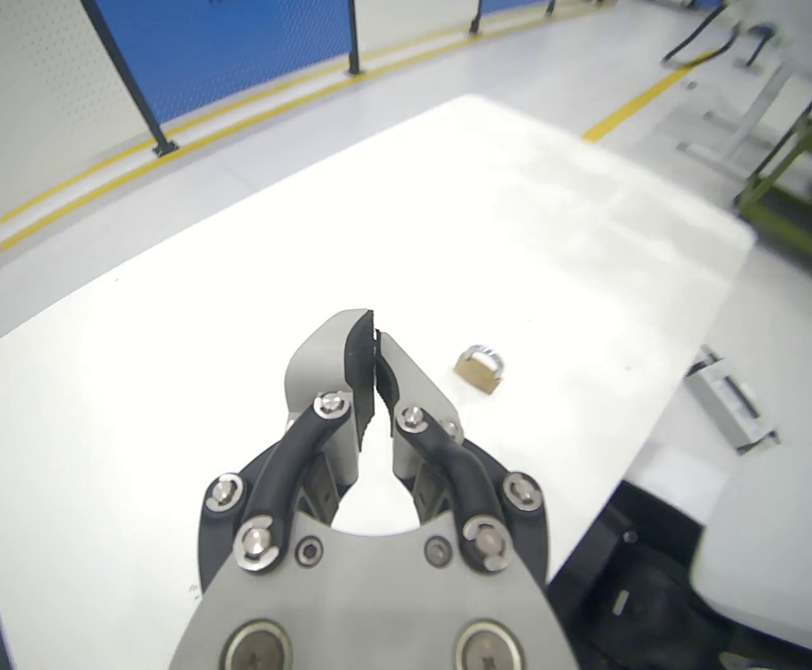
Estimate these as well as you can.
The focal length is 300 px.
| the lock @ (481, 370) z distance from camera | 28.6 cm. |
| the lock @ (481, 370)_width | 4.3 cm. |
